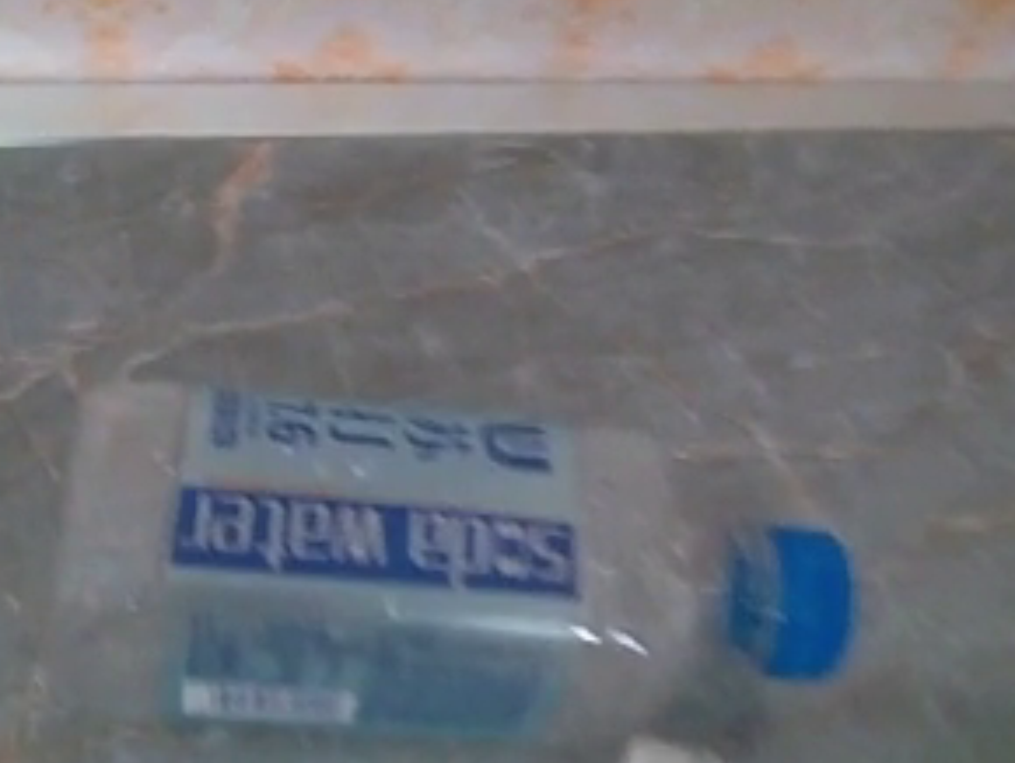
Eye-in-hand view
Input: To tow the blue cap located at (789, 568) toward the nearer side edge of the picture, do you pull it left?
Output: no
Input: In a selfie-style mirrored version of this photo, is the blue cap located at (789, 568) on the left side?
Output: yes
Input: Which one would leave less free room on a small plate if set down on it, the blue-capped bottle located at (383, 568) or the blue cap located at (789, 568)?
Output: the blue-capped bottle
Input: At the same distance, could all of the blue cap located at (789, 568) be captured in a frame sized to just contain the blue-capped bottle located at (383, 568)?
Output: yes
